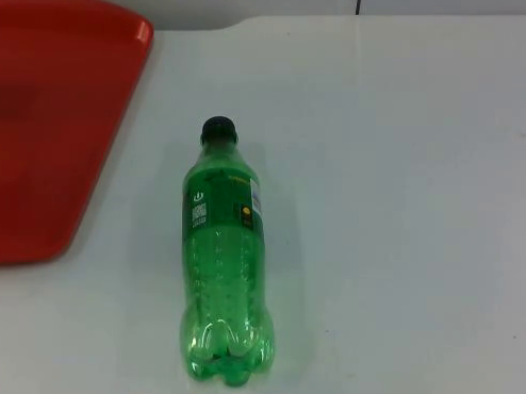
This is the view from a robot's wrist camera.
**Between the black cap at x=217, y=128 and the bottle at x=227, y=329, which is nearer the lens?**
Looking at the bottle at x=227, y=329 and the black cap at x=217, y=128, what sits nearer the lens is the bottle.

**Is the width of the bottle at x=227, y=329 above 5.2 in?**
no

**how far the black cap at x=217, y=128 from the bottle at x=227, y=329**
As the crow flies, the black cap at x=217, y=128 to the bottle at x=227, y=329 is 203 mm.

